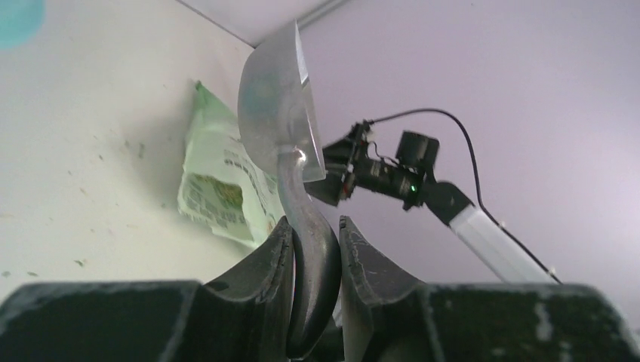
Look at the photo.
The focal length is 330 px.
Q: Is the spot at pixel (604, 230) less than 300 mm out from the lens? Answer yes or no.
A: no
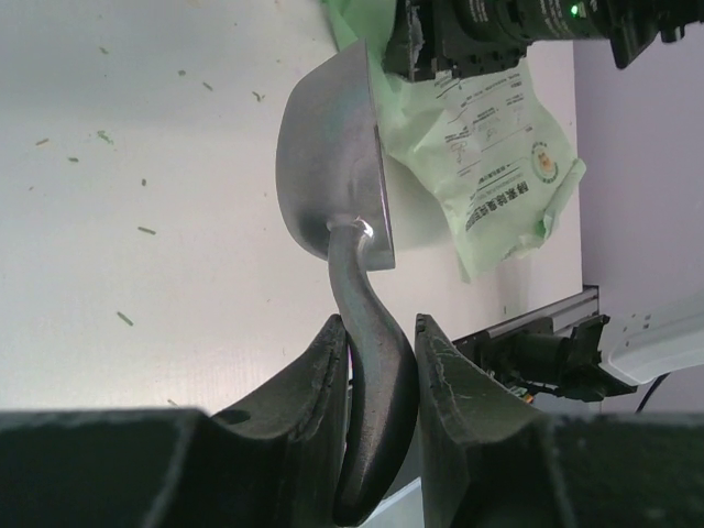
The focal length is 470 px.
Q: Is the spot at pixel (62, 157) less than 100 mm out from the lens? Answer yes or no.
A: no
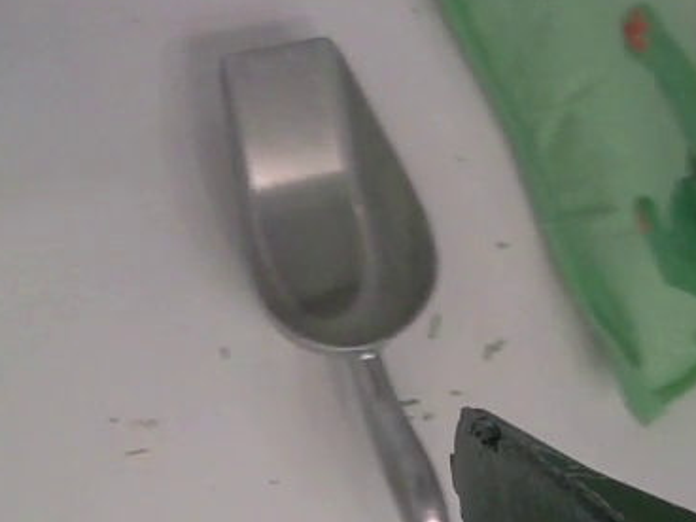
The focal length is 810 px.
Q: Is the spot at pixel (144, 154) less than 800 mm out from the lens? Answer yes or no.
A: yes
